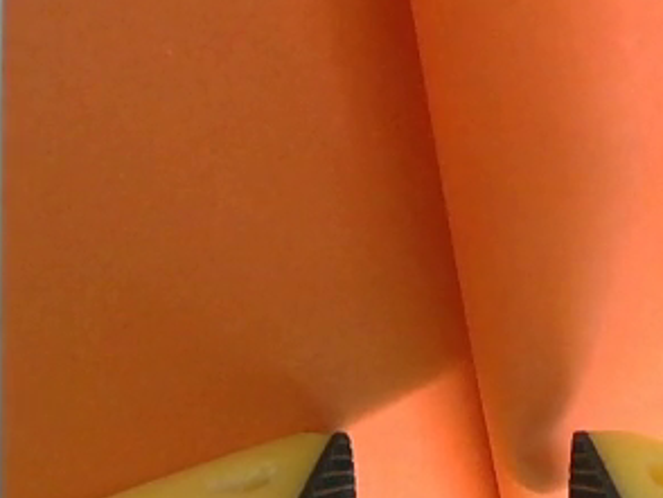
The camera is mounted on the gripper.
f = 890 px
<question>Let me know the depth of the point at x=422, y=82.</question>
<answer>8.1 cm</answer>
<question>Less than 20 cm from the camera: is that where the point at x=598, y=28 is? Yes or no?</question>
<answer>yes</answer>
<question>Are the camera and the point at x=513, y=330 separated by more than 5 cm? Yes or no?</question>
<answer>yes</answer>
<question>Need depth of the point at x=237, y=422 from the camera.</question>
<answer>8.7 cm</answer>
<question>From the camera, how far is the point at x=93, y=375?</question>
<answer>7.6 cm</answer>
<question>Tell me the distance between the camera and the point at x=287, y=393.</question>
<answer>8.9 cm</answer>
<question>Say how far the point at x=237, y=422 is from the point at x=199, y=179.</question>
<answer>2.5 cm</answer>
